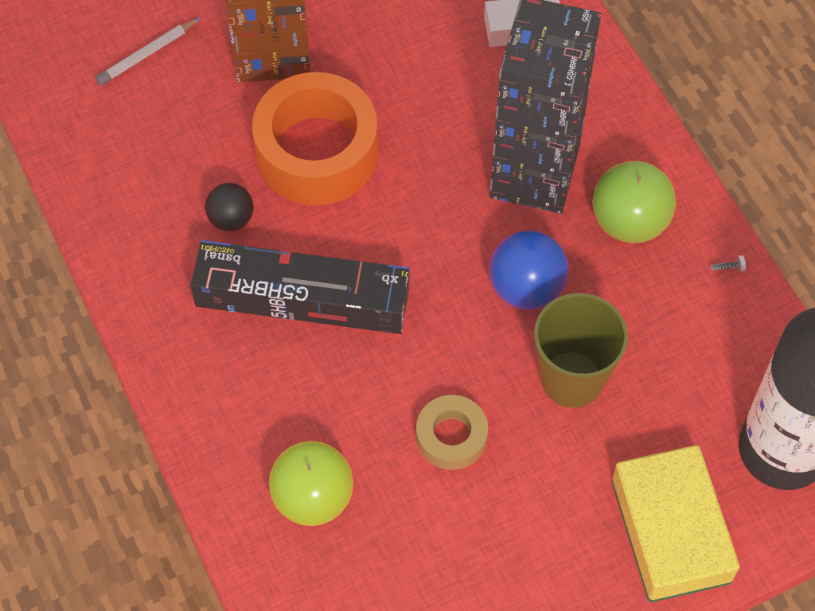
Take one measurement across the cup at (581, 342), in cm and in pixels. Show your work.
Physical size ≈ 9.5 cm
Edges: (574, 294), (591, 402)
Size in pixels = √((591 − 574)² + (402 − 294)²) = 109 px
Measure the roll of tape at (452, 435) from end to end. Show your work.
Physical size ≈ 6.3 cm
Edges: (452, 395), (452, 468)
Size in pixels = 468 − 395 = 73 px
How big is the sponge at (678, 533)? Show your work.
Physical size ≈ 11.4 cm
Edges: (654, 454), (696, 591)
Size in pixels = √((696 − 654)² + (591 − 454)²) = 143 px
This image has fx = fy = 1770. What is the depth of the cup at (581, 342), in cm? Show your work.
Distance = focal length × physical size ÷ size in pixels = 1770 × 9.5 ÷ 109 = 154.3 cm
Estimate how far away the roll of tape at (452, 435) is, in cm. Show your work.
Distance = focal length × physical size ÷ size in pixels = 1770 × 6.3 ÷ 73 = 152.8 cm
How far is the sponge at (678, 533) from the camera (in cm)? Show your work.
Distance = focal length × physical size ÷ size in pixels = 1770 × 11.4 ÷ 143 = 141.1 cm
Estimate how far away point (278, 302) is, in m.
1.510
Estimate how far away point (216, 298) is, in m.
1.521
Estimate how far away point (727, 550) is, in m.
1.399
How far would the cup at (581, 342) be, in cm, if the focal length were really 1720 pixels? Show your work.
Distance = focal length × physical size ÷ size in pixels = 1720 × 9.5 ÷ 109 = 149.9 cm
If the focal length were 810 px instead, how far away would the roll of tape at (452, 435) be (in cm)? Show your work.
Distance = focal length × physical size ÷ size in pixels = 810 × 6.3 ÷ 73 = 69.9 cm
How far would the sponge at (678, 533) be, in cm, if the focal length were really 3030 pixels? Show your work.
Distance = focal length × physical size ÷ size in pixels = 3030 × 11.4 ÷ 143 = 241.6 cm
